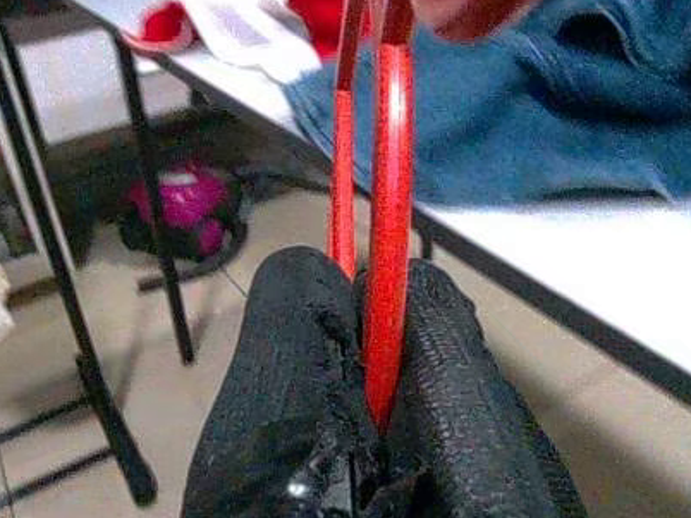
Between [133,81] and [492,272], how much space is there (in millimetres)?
773

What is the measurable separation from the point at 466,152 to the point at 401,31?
296 millimetres

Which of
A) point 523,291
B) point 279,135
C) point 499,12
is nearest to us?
point 499,12

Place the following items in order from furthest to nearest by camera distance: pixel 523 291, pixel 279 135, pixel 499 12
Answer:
pixel 279 135, pixel 523 291, pixel 499 12

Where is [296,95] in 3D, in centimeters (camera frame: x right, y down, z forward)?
(-3.1, -10.1, 42.2)

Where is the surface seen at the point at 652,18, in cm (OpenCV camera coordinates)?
(15.4, -12.2, 35.4)

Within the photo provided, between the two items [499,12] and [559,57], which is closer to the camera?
[499,12]

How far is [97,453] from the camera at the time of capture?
1.086m

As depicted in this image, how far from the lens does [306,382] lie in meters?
0.065

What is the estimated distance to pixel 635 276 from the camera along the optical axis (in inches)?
11.62

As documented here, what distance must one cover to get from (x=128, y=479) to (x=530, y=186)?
882mm

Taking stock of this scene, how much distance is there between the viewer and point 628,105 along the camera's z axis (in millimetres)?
372

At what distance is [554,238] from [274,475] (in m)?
0.285

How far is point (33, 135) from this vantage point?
1247 mm

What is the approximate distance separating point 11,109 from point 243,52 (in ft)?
1.414

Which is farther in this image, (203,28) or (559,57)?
(203,28)

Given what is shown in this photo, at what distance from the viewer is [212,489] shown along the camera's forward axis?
5.8 centimetres

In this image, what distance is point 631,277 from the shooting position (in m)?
0.294

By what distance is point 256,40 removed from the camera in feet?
1.951

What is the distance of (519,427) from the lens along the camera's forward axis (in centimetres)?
6.5

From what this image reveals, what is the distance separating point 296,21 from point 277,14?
2.3 centimetres

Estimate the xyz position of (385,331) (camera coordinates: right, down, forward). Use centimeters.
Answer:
(0.4, 0.7, 7.1)
